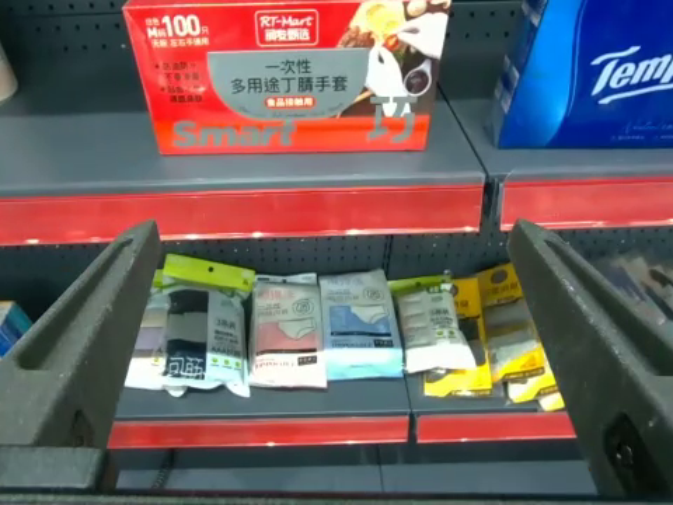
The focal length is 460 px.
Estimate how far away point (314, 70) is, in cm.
36.1
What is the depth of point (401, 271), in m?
0.865
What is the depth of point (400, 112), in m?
0.387
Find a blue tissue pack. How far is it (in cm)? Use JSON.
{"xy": [620, 68], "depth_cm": 35.5}
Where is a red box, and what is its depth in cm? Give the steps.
Location: (299, 76)
Edge pixels: (140, 77), (435, 77)
Span in the image = 435 − 140 = 295 px
True span ≈ 23.7 cm
Distance from the camera = focal length × true span ÷ span in the image = 460 × 23.7 ÷ 295 = 37.0 cm
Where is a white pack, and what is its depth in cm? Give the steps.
Location: (439, 351)
Edge pixels: (404, 339), (457, 326)
Span in the image = √((457 − 404)² + (339 − 326)²) = 55 px
True span ≈ 9.5 cm
Distance from the camera = focal length × true span ÷ span in the image = 460 × 9.5 ÷ 55 = 79.5 cm
